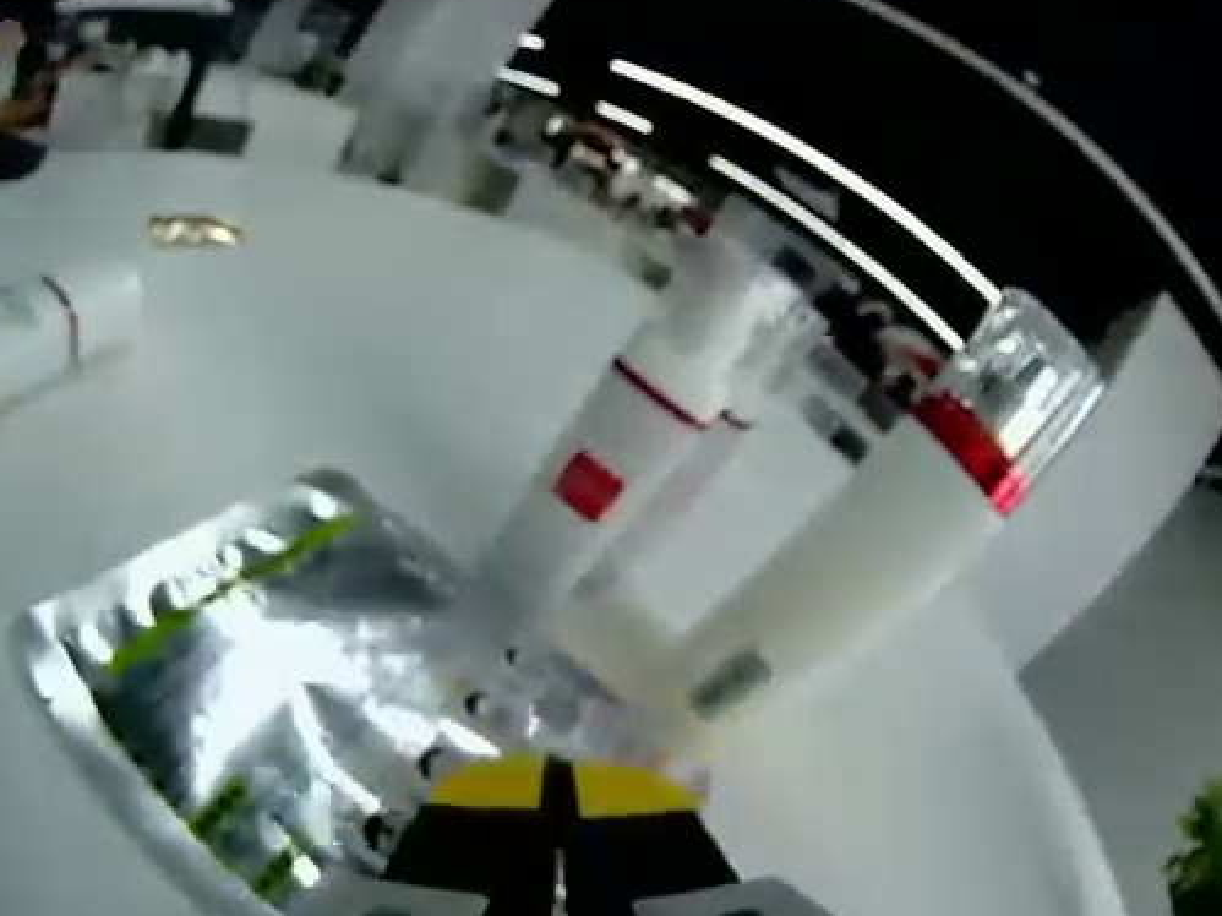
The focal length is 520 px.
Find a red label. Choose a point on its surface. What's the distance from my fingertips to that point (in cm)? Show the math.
Where the fingertips would meet: pixel (605, 742), depth ≈ 12.8 cm
Red label: pixel (586, 483), depth ≈ 13.6 cm
Ahead = object depth − fingertip depth = 13.6 − 12.8 = 0.8 cm
Right of the fingertips ≈ -0.5 cm
Down from the fingertips ≈ -6.7 cm
Distance = √(ahead² + right² + down²) = √(0.8² + (-0.5)² + (-6.7)²) = 6.8 cm
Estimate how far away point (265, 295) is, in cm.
22.0
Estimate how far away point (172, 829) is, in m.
0.07
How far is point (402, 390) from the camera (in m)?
0.23
